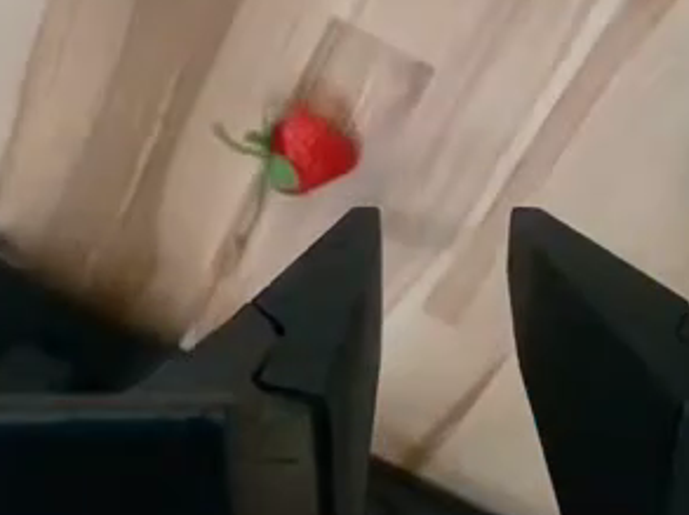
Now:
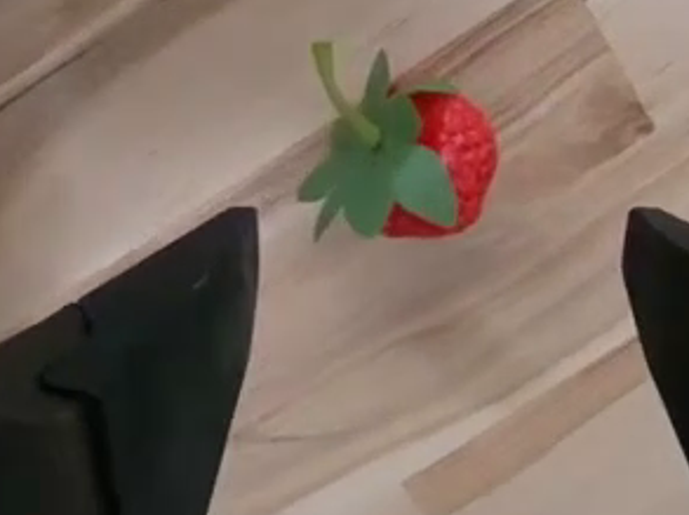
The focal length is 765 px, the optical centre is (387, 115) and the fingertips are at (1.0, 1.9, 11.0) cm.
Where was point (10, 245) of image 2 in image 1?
[173, 255]
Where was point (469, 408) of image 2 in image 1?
[432, 257]
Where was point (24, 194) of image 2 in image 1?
[165, 230]
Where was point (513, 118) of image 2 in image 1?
[356, 99]
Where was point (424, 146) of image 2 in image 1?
[279, 154]
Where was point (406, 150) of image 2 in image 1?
[272, 156]
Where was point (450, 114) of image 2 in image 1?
[289, 131]
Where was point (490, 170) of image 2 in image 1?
[330, 143]
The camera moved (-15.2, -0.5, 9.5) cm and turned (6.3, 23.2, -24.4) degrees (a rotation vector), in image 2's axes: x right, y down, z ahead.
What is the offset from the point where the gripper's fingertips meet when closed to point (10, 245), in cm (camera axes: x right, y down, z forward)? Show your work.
In image 1: (173, 255)
Lens distortion: small
Without the rotation = (173, 255) rotated by (-6.3, -23.2, 24.4) degrees = (-306, 181)
Shift in x = -306 - 10 = -316 px
Pixels from centre = -306 - 387 = -693 px
Depth = (focal length × move right - pixels from centre × move ahead) / shift = (765 × (-15.2) - (-693) × 9.5) / (-316) = (-11628 - (-6583.5)) / (-316) = -5044.5 / (-316) = 16.0 cm
Right of the camera = (x - centre x) × depth / focal length = (10 - 387) × 16.0 / 765 = -7.9 cm
Down from the camera = (y - centre y) × depth / focal length = (245 - 115) × 16.0 / 765 = 2.7 cm
Offset = (right, down, depth) - fingertips = (-7.9, 2.7, 16.0) - (1.0, 1.9, 11.0) = (-8.9, 0.8, 5.0) cm
If I closed now, would that point be between the fingertips? no
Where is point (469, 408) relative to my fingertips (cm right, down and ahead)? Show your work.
In image 1: (432, 257)
Lens distortion: small
Without the rotation = (432, 257) rotated by (-6.3, -23.2, 24.4) degrees = (26, 296)
Shift in x = 26 - 469 = -443 px
Pixels from centre = 26 - 387 = -361 px
Depth = (focal length × move right - pixels from centre × move ahead) / shift = (765 × (-15.2) - (-361) × 9.5) / (-443) = (-11628 - (-3429.5)) / (-443) = -8198.5 / (-443) = 18.5 cm
Right of the camera = (x - centre x) × depth / focal length = (469 - 387) × 18.5 / 765 = 2.0 cm
Down from the camera = (y - centre y) × depth / focal length = (408 - 115) × 18.5 / 765 = 7.1 cm
Offset = (right, down, depth) - fingertips = (2.0, 7.1, 18.5) - (1.0, 1.9, 11.0) = (1.0, 5.2, 7.5) cm
If I closed now, would that point be between the fingertips? no
